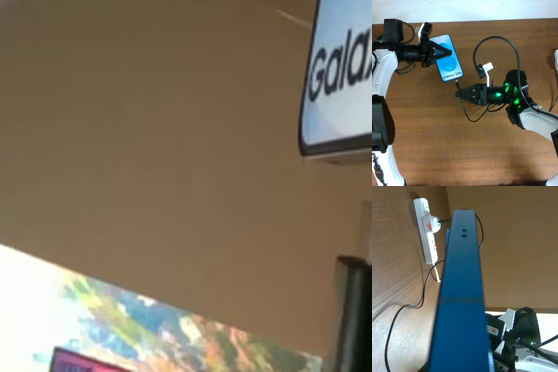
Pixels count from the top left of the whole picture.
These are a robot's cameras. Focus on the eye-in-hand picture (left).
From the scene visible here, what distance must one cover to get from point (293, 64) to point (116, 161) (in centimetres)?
24.0

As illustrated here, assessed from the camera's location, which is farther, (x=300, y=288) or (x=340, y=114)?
(x=300, y=288)

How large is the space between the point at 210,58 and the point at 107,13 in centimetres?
12.4

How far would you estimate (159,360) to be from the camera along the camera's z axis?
2180mm

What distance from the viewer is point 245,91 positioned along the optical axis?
81.7 cm

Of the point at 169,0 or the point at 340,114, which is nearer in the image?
the point at 340,114

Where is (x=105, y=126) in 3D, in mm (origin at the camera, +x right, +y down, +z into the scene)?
(-88, -68, 836)

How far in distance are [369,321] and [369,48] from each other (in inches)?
1.45

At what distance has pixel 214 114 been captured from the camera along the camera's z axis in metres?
0.82

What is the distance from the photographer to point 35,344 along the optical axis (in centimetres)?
221.7

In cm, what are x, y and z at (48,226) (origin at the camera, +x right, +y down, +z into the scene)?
(-15.9, 5.2, 85.8)

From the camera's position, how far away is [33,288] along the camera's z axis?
2.19 meters

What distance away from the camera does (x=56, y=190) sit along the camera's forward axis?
851 millimetres

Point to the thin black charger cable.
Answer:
(358, 340)

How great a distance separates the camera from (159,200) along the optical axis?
2.762 feet

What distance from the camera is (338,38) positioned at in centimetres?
10.2

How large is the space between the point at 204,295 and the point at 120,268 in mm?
108
